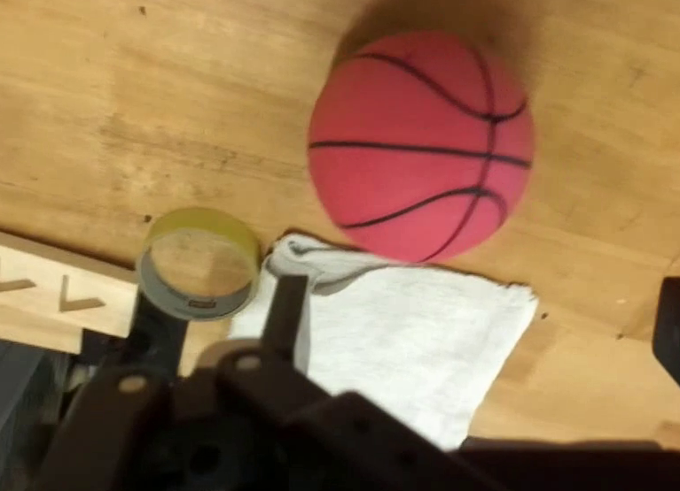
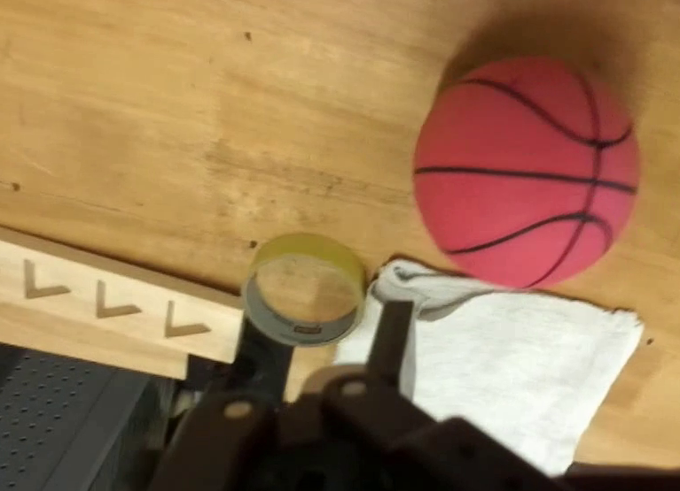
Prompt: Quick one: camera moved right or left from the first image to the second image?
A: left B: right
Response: A

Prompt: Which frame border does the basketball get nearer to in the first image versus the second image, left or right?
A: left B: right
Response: A

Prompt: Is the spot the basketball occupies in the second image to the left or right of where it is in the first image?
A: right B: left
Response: A

